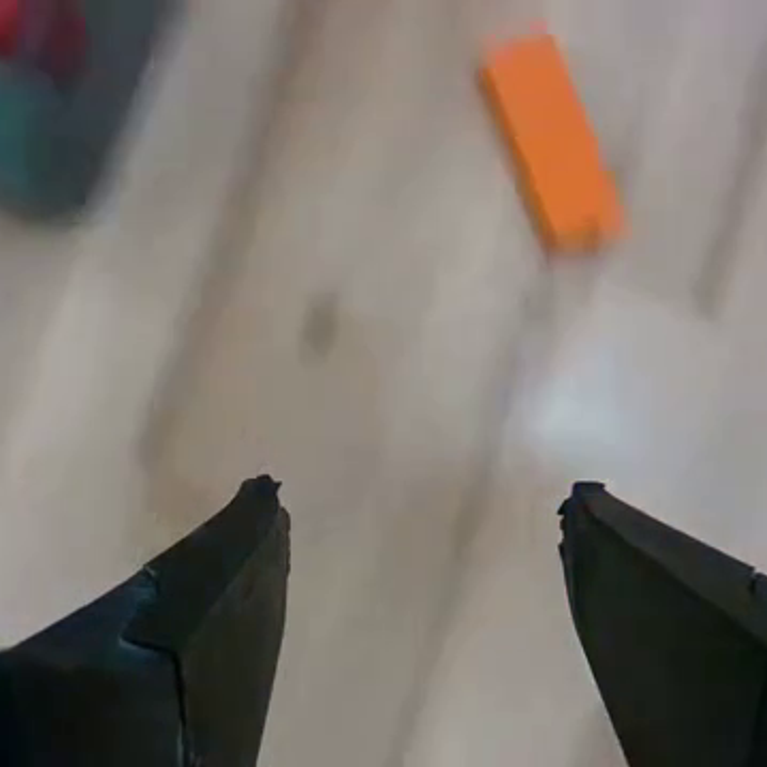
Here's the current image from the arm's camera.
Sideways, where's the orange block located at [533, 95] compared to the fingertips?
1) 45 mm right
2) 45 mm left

1) 45 mm right

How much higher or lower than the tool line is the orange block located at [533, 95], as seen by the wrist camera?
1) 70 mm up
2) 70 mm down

1) 70 mm up

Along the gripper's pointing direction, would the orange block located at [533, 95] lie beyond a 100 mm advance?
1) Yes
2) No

1) Yes

